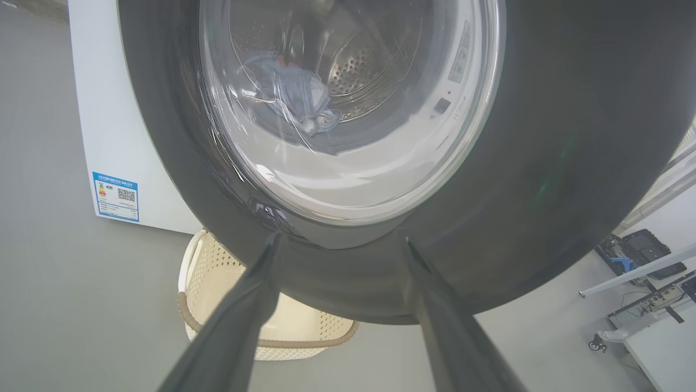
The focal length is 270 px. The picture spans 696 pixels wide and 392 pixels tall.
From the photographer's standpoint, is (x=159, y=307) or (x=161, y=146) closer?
(x=161, y=146)

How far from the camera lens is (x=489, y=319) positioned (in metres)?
0.85

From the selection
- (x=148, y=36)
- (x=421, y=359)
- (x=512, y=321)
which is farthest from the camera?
(x=512, y=321)

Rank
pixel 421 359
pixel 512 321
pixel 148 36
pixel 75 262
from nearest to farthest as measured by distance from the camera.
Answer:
pixel 148 36 < pixel 75 262 < pixel 421 359 < pixel 512 321

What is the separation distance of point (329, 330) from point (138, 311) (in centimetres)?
34.2

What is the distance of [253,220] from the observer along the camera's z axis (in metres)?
0.36

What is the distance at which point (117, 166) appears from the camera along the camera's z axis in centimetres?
42.7

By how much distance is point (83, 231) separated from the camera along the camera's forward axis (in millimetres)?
483

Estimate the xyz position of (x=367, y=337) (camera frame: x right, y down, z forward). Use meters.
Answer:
(0.043, 0.306, 0.626)

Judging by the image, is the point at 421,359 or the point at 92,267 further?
the point at 421,359

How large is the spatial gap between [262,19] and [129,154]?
1.002 ft

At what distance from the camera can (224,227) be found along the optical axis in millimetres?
355

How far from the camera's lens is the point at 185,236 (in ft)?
1.89

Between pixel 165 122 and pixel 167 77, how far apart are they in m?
0.06

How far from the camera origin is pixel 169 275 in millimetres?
509

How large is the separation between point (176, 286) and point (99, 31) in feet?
1.38

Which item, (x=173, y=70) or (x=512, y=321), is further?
(x=512, y=321)

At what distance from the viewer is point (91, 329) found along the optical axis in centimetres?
39.5

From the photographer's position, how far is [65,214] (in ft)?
1.59

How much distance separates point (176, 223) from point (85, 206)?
0.614ft

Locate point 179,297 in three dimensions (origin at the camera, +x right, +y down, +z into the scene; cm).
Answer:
(-23.9, 12.3, 36.2)

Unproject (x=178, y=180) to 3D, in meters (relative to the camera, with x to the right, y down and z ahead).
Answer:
(-0.236, -0.040, 0.356)

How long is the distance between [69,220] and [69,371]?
0.29 meters
